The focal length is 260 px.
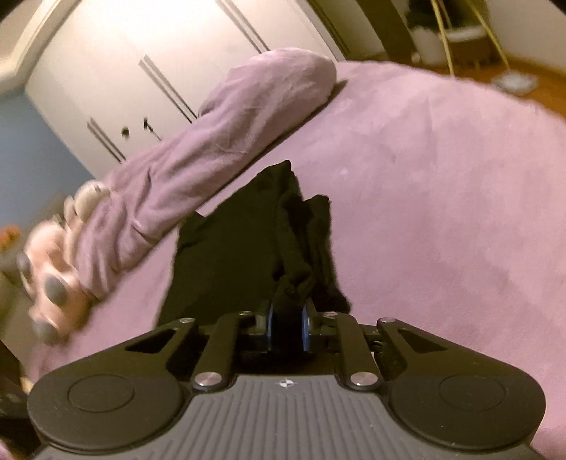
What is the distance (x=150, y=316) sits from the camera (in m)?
0.36

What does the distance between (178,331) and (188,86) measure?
2202 millimetres

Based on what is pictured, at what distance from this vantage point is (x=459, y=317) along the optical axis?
0.12m

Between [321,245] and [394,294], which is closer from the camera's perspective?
[394,294]

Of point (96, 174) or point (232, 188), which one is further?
point (96, 174)

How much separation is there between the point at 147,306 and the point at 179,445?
43.3 cm

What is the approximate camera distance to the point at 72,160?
6.214 ft

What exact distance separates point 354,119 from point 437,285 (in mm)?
321

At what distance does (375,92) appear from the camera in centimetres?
41.2

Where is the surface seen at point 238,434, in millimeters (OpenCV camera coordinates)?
(-9, 37, 39)

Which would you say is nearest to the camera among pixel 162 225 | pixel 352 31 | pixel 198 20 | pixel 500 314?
pixel 500 314

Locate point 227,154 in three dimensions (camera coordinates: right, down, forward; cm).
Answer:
(-12.3, -18.0, 53.0)

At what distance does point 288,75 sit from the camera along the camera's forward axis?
1.564 feet

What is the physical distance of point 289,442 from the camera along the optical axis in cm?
3.8

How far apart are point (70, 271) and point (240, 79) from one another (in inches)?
29.99

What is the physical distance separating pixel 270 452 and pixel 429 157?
0.877ft

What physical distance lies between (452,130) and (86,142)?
9.138ft

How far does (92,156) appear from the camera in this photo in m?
1.97

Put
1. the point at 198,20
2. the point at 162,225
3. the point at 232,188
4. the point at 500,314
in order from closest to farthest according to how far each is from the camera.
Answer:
the point at 500,314 → the point at 232,188 → the point at 162,225 → the point at 198,20

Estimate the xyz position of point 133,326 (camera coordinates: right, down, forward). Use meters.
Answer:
(-0.264, 0.150, 0.385)

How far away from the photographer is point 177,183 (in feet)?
1.86

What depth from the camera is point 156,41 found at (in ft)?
4.75

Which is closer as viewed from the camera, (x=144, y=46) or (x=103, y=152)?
(x=144, y=46)
